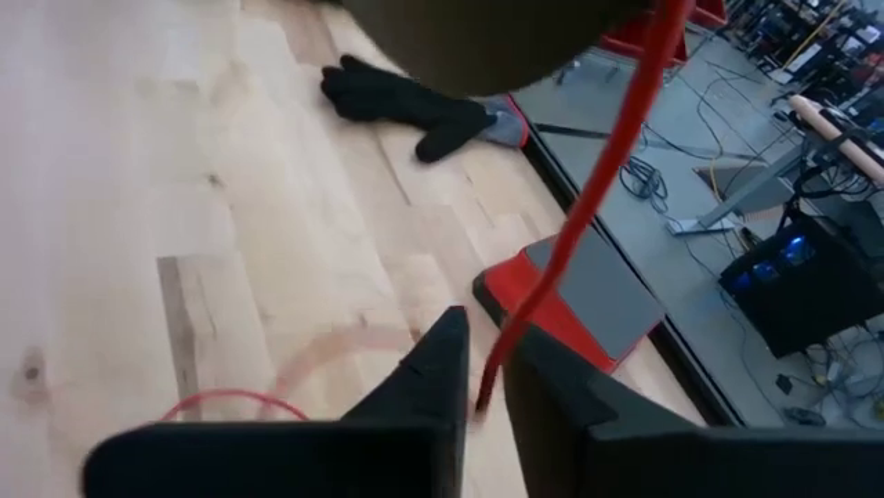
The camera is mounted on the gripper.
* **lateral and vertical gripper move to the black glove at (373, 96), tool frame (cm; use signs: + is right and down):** (-7.5, -4.5)
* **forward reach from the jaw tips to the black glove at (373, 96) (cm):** 32.9
